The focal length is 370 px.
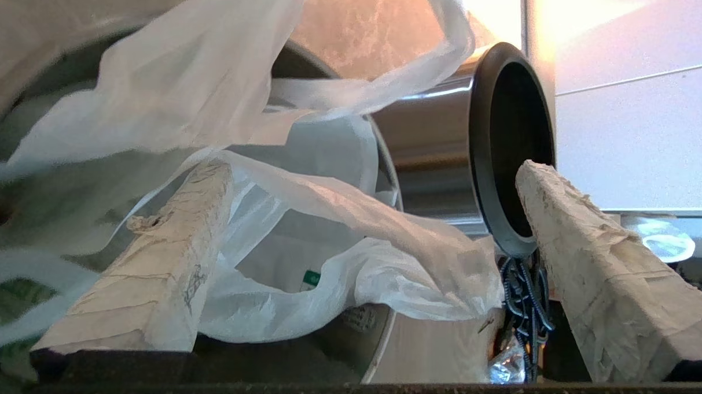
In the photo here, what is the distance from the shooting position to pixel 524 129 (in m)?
0.412

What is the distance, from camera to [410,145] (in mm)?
327

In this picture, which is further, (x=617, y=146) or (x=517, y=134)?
(x=617, y=146)

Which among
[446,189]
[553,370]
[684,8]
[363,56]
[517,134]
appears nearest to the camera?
[446,189]

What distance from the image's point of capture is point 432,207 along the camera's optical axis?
1.090 ft

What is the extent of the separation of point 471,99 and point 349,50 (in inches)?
17.70

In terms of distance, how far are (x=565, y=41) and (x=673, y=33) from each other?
246 mm

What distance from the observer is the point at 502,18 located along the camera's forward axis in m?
1.019

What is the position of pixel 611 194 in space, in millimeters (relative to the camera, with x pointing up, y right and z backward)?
(6, 731, -1044)

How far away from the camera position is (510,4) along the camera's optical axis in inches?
41.86

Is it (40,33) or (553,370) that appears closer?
(40,33)

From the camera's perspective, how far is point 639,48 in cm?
96.9

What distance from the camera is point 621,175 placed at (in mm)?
1023

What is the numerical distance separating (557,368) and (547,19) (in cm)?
114.7

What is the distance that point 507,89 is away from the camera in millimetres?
373

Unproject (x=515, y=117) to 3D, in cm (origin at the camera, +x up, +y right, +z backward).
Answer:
(8.6, 17.8, -40.2)

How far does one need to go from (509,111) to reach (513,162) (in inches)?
2.31
